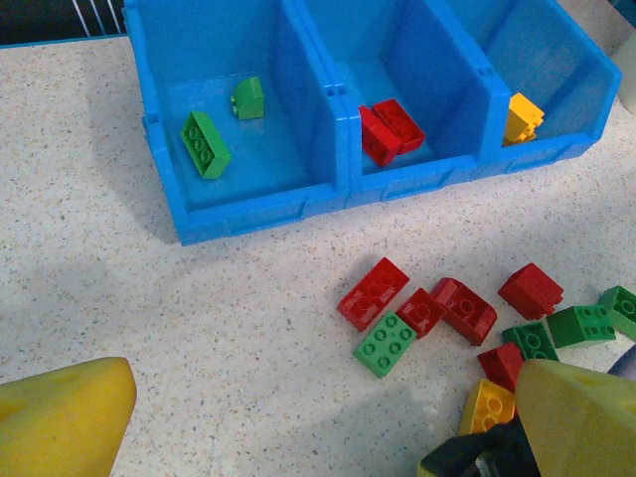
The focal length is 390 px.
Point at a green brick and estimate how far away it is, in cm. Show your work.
Position in the image: (381, 350)
Endpoints: (366, 367), (404, 323)
Size in pixels = √((404 − 366)² + (367 − 323)²) = 58 px
True size ≈ 4.9 cm
Distance = focal length × true size / size in pixels = 390 × 4.9 / 58 = 32.9 cm
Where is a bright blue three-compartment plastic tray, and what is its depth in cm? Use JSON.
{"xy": [453, 59], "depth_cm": 38.4}
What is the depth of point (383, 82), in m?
0.495
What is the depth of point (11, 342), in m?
0.306
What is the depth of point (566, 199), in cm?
45.3
